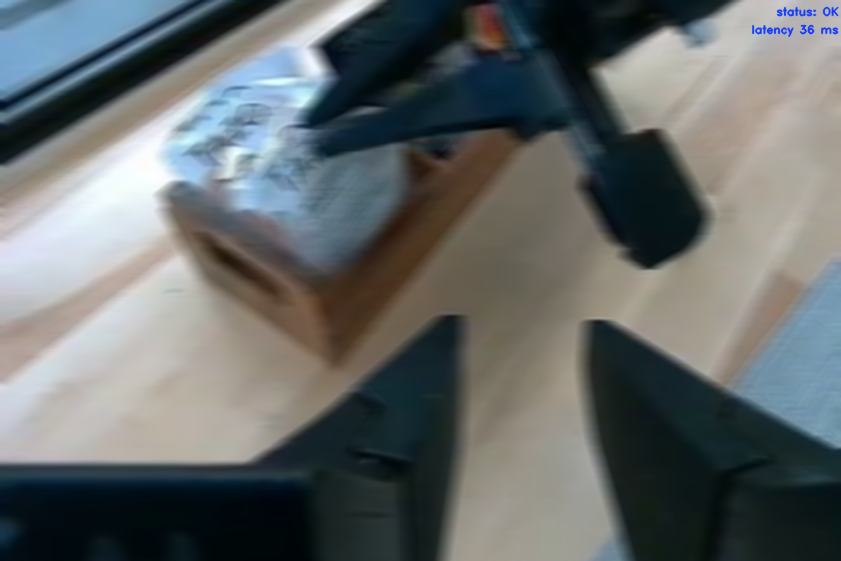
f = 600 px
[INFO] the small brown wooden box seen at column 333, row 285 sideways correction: left 66 mm
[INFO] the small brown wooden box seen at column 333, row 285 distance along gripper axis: 106 mm
